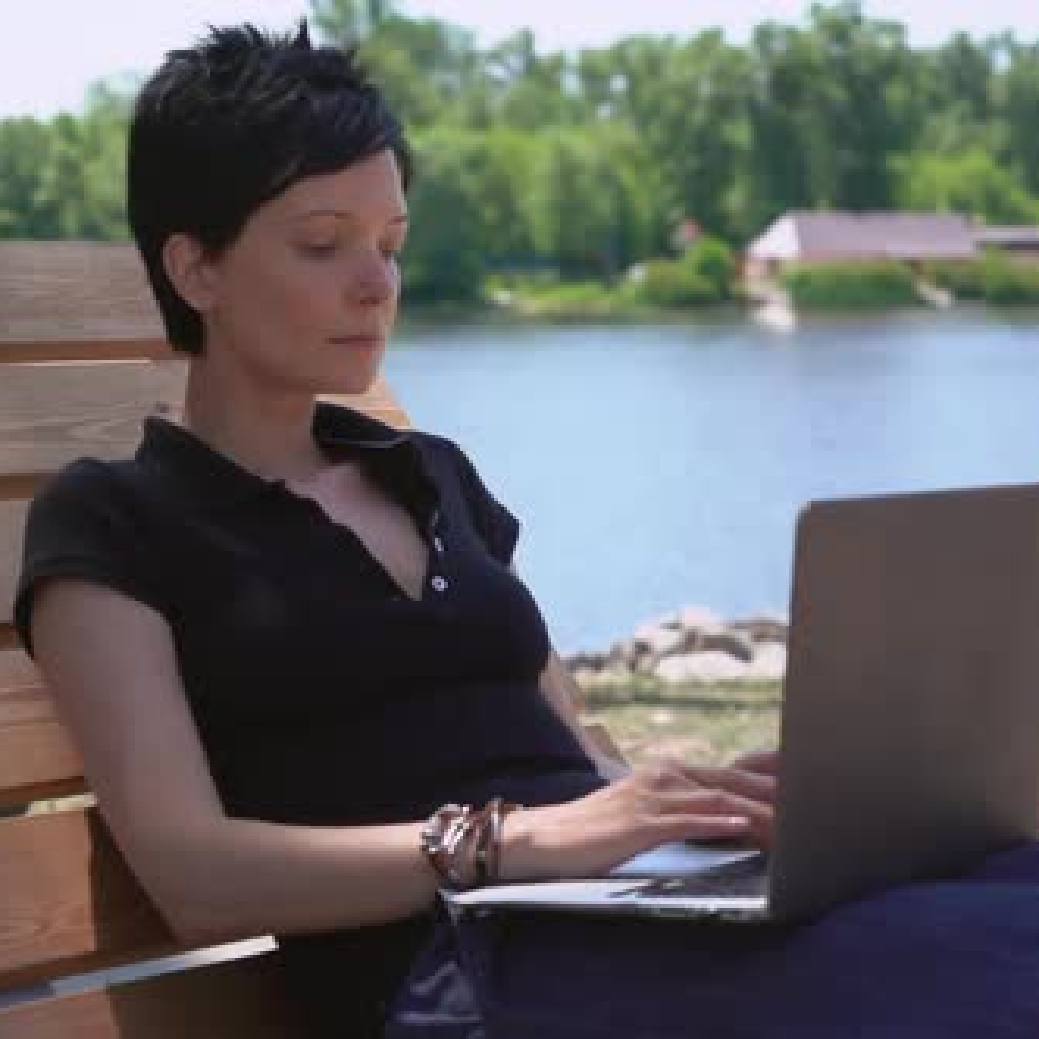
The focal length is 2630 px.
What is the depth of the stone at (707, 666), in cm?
931.2
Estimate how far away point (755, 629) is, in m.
10.875
